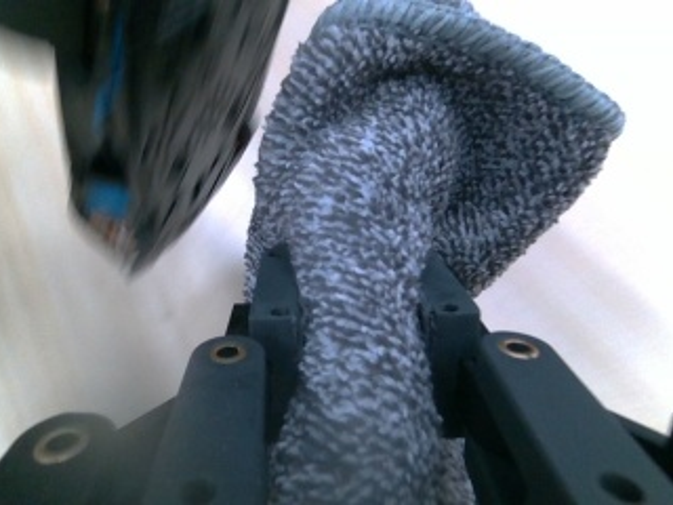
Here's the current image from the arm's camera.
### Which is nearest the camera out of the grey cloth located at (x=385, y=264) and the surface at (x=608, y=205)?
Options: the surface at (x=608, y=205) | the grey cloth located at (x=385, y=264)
the grey cloth located at (x=385, y=264)

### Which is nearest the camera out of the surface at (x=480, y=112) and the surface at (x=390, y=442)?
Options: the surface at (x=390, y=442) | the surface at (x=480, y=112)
the surface at (x=390, y=442)

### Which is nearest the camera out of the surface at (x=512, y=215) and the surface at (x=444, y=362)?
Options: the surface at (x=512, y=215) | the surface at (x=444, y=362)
the surface at (x=444, y=362)

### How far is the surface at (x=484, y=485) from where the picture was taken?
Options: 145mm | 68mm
68mm

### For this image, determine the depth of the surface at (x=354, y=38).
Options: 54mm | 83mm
83mm

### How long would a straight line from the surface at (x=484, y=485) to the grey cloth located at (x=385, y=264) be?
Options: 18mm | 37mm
37mm

